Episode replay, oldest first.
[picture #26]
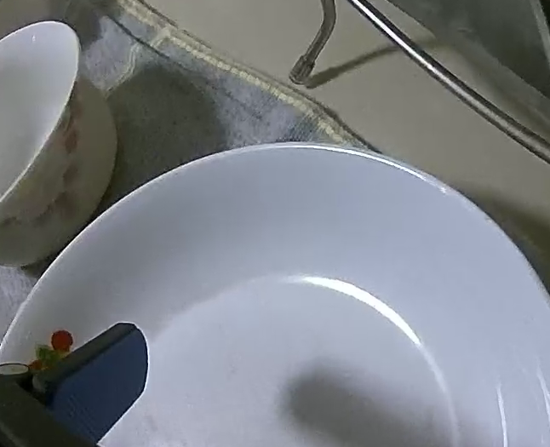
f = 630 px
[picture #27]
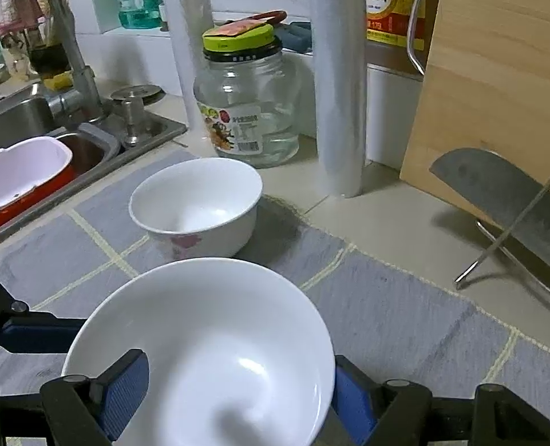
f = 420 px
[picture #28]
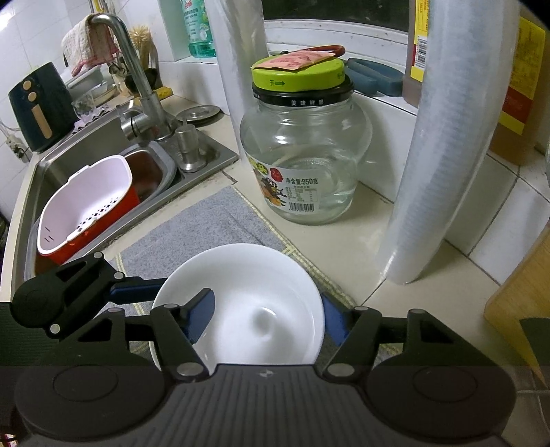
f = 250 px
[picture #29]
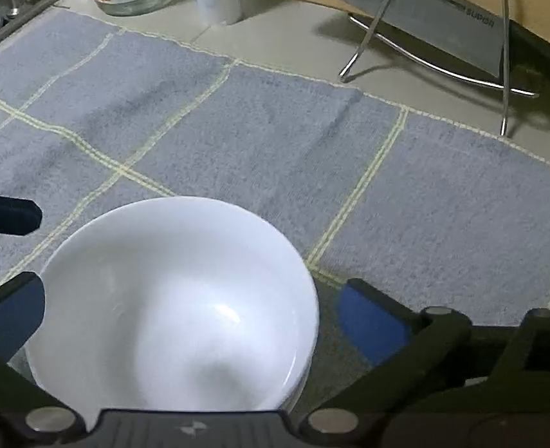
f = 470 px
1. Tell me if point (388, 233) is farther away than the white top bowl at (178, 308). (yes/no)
Yes.
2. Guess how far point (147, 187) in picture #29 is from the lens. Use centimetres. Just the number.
32.3
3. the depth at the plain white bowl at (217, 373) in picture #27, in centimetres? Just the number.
17.2
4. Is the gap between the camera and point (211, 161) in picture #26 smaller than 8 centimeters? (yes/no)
No.
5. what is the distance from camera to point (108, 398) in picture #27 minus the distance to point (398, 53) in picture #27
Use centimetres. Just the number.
-28.2
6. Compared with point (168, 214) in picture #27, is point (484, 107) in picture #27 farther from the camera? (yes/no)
No.
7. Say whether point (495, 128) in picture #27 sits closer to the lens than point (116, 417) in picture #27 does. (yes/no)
No.
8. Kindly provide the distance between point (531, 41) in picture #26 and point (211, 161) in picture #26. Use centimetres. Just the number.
10.5
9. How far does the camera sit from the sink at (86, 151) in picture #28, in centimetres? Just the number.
64.7
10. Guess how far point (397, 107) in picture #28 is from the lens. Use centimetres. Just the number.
18.7
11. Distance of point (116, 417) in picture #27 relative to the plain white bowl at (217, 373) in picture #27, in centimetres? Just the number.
7.6
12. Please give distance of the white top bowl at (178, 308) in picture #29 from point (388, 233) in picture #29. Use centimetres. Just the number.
15.3
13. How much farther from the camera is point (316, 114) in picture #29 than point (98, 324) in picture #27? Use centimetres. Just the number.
20.2
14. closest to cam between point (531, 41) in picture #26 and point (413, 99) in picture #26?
point (531, 41) in picture #26
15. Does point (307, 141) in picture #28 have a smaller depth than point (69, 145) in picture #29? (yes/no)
Yes.
